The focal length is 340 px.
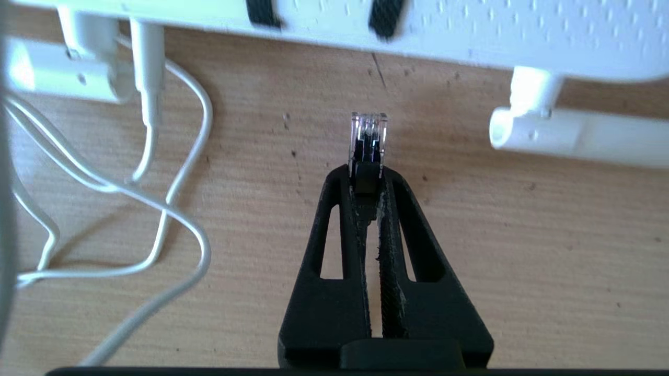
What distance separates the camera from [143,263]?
0.169 meters

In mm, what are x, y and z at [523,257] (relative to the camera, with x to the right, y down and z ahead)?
(96, 32, 171)

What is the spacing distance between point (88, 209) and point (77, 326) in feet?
0.252

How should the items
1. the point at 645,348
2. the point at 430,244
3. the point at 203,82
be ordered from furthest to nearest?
the point at 645,348 → the point at 203,82 → the point at 430,244

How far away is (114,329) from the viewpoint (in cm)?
18.7

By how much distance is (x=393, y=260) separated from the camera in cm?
9.1

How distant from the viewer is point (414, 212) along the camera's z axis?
0.108 meters

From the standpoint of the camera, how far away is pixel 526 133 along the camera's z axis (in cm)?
11.6

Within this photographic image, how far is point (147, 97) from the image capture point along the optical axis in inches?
4.51

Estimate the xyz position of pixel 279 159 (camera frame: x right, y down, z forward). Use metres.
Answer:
(-0.024, -0.015, 0.148)

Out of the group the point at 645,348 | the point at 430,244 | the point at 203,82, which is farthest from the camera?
the point at 645,348

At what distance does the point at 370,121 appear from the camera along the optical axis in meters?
0.119

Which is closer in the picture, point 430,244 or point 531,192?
point 430,244

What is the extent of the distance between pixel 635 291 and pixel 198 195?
23.0 centimetres

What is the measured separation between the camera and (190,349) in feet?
0.598

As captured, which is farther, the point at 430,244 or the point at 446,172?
the point at 446,172

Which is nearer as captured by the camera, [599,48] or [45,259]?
[599,48]

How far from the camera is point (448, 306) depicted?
7.7 cm

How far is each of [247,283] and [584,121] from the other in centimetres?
15.5

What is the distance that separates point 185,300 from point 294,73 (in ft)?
0.408

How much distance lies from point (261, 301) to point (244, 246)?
0.031 m

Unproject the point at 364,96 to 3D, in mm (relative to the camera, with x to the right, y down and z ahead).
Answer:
(12, -39, 138)

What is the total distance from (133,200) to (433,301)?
5.49 inches
